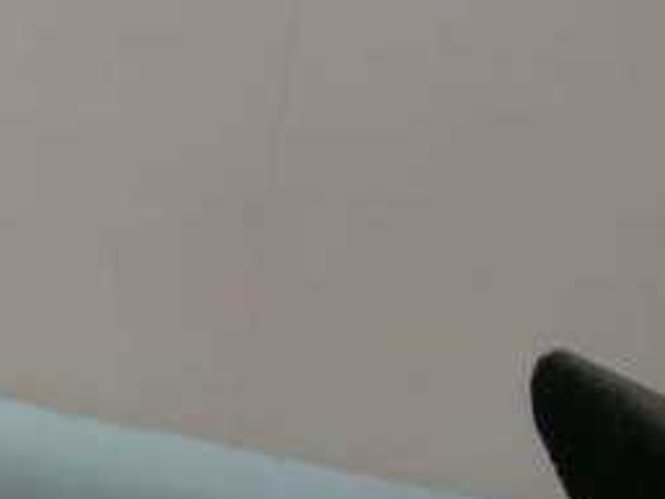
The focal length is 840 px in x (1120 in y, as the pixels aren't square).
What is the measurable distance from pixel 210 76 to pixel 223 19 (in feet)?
0.131

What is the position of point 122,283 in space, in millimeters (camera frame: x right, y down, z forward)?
(-191, 22, 756)

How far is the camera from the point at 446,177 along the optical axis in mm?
845

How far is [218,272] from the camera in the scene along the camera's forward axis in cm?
78.4

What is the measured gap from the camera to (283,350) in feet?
2.636

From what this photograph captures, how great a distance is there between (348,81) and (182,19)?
160 mm

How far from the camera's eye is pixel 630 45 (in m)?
0.887

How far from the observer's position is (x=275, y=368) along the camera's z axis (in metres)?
0.801

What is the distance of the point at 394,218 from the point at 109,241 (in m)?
0.269

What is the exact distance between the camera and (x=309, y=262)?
2.655 ft

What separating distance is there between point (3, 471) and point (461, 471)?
1.449 feet

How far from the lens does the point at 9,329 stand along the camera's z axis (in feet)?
2.378

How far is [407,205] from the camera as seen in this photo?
32.88 inches

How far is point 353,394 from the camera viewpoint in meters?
0.824

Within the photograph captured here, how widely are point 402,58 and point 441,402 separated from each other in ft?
0.812

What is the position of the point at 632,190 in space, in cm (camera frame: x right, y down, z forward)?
(27.7, -3.8, 89.2)

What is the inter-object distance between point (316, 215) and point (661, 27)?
0.349 metres

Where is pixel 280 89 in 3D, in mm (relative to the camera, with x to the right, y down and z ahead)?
(-50, -110, 800)
